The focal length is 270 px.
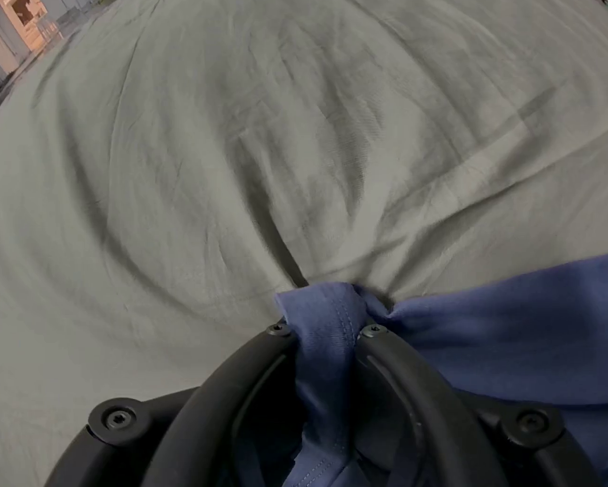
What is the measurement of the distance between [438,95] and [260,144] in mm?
107

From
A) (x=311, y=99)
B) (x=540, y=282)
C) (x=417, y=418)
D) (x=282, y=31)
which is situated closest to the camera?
(x=417, y=418)

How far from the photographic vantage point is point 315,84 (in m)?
0.141

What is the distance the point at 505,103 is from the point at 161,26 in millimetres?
359

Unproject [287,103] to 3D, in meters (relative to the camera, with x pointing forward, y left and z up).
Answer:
(0.139, 0.011, 0.080)

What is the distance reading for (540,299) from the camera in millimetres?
88

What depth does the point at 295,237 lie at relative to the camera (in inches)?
4.77

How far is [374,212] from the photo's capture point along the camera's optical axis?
11.3 cm

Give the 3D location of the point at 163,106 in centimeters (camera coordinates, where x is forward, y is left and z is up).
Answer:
(15.8, 10.3, 9.3)

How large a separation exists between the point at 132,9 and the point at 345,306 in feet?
1.893

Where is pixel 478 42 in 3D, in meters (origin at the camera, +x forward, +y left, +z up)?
(0.136, -0.136, 0.153)

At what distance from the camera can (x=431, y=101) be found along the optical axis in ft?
0.412

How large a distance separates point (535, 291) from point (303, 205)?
0.115 metres

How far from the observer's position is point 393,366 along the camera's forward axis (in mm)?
73

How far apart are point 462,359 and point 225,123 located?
0.560ft

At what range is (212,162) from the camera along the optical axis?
135 mm

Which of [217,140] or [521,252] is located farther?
[217,140]

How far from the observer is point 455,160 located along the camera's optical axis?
0.373 ft

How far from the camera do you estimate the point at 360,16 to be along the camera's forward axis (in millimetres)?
160

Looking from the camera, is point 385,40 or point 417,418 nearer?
point 417,418

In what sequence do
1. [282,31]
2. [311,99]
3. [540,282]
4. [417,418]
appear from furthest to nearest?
[282,31] > [311,99] > [540,282] > [417,418]

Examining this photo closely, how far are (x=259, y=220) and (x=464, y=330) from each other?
0.104 m

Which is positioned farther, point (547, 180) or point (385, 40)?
point (385, 40)
